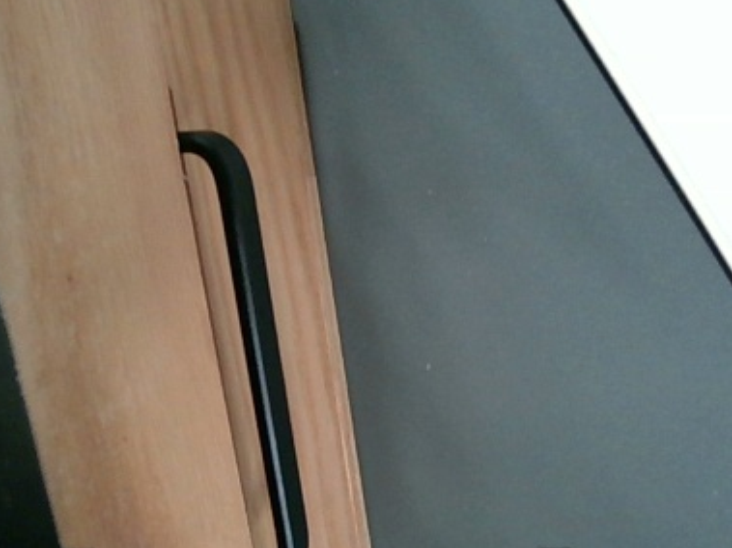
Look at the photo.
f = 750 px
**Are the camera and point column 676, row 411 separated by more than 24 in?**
No.

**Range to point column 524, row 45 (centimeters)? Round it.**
It's 33 cm away.

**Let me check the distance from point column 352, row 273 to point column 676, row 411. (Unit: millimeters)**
Looks like 168 mm.

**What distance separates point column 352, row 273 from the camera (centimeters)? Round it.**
Its depth is about 38 cm.

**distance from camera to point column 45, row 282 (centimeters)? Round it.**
16 cm, roughly.

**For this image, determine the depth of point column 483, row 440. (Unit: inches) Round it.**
15 in, roughly.

